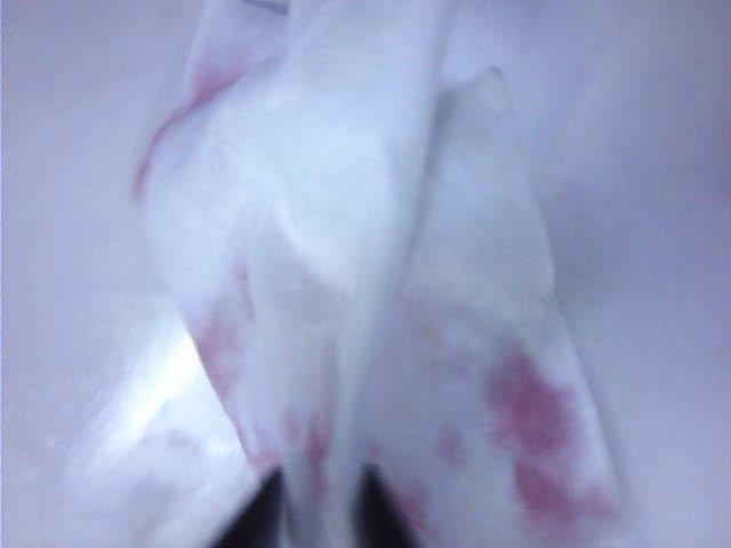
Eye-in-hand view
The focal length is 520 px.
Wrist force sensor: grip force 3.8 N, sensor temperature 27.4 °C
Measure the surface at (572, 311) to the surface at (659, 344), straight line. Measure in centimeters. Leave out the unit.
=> 2.3
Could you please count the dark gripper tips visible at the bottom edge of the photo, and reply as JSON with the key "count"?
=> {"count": 2}
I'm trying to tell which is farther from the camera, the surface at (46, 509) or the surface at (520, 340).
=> surface at (46, 509)
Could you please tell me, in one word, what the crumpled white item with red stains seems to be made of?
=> Fabric
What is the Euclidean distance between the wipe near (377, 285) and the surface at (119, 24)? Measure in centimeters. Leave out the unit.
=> 10.2
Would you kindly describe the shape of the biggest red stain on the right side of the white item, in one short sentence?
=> It is an irregular, blotchy patch with soft edges.
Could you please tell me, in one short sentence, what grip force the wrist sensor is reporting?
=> The reported grip force is 3.8 N.
